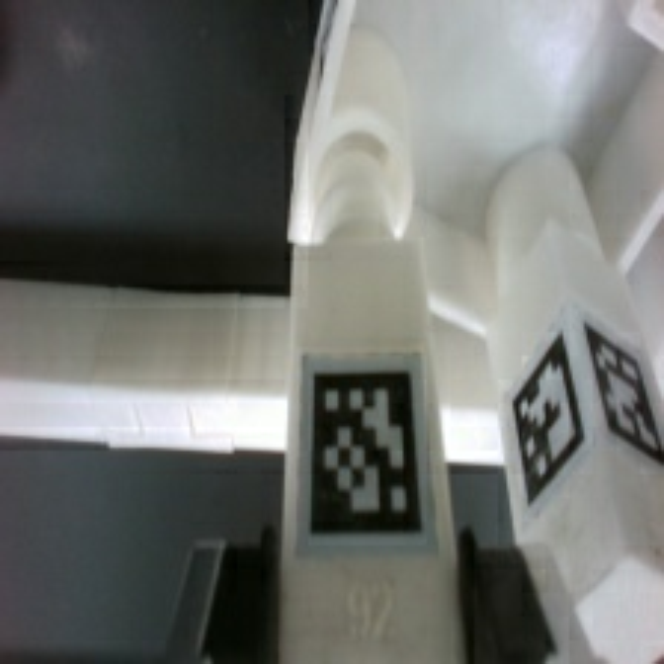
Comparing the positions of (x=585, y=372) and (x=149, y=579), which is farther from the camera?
(x=149, y=579)

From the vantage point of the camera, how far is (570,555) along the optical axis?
11.0cm

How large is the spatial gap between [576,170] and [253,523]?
196 millimetres

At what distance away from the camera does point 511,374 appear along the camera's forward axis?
14.2 cm

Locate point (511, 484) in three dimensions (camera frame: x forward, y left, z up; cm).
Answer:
(13.3, -5.0, -2.5)

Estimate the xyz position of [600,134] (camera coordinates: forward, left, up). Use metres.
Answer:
(0.157, -0.088, 0.036)

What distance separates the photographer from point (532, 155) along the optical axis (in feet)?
0.531

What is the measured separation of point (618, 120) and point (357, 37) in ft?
0.287

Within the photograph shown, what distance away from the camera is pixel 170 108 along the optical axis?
161 mm

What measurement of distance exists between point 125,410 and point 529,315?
14.3 cm

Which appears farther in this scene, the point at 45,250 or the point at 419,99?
the point at 45,250

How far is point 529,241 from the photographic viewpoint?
0.496 feet

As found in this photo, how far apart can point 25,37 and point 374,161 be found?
0.118 meters

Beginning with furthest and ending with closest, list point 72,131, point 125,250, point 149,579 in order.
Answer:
point 149,579, point 125,250, point 72,131

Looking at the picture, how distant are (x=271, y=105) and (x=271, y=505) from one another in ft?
0.476

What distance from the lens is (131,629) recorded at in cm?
33.4

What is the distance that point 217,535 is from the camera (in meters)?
0.278

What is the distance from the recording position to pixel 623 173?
14.7 cm

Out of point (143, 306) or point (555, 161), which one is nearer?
point (555, 161)

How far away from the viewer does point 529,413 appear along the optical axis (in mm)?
132

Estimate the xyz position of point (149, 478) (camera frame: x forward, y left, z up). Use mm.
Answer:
(256, 102, -47)

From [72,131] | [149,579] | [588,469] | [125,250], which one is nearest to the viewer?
[588,469]

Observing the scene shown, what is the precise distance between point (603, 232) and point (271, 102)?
111 millimetres
